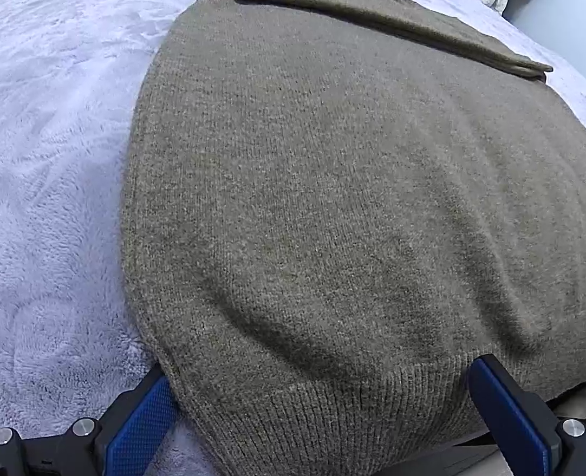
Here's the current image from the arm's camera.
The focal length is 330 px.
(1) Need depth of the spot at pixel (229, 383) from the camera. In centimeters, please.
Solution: 8.5
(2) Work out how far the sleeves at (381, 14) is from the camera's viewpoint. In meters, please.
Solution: 0.241
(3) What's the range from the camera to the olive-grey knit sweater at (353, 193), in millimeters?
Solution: 111
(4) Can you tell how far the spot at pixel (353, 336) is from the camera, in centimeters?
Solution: 9.1
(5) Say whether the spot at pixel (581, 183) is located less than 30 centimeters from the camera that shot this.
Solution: Yes.
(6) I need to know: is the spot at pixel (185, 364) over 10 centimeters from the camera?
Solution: No.
